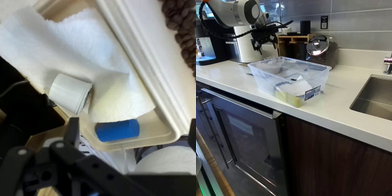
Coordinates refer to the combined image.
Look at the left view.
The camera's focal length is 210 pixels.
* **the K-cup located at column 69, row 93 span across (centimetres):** 4
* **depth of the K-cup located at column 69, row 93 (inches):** 8
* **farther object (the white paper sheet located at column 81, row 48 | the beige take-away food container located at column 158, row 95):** beige take-away food container
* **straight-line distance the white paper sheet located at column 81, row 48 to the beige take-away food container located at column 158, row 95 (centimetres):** 10
